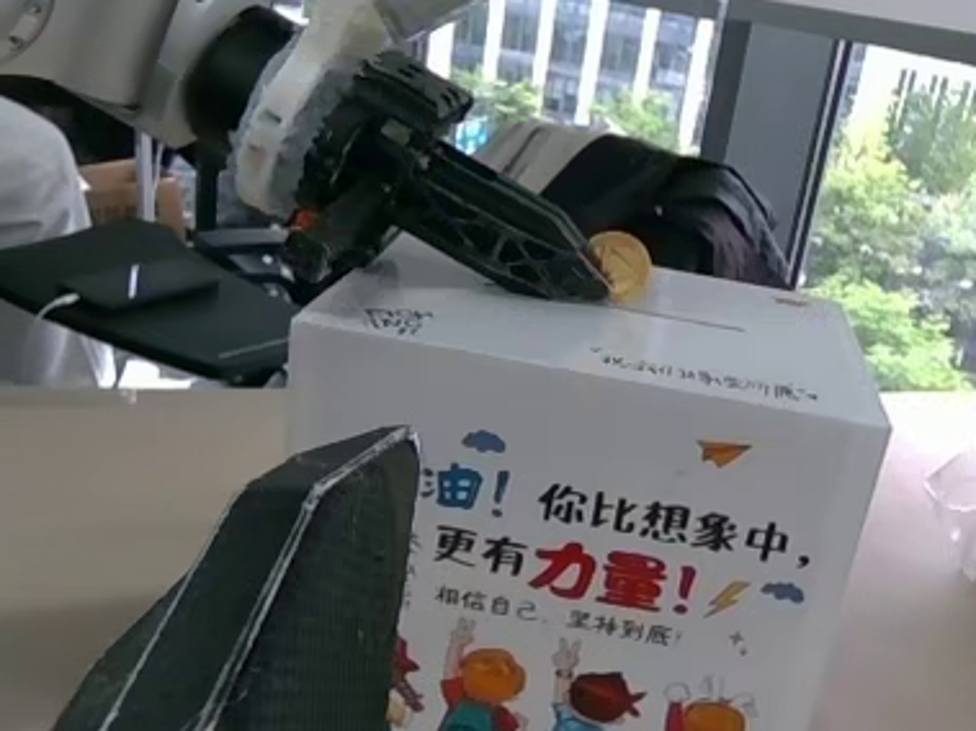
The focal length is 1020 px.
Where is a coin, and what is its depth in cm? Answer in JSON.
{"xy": [621, 256], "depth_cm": 35.1}
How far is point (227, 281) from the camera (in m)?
0.921
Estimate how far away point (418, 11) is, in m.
0.298
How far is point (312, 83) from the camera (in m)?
0.301
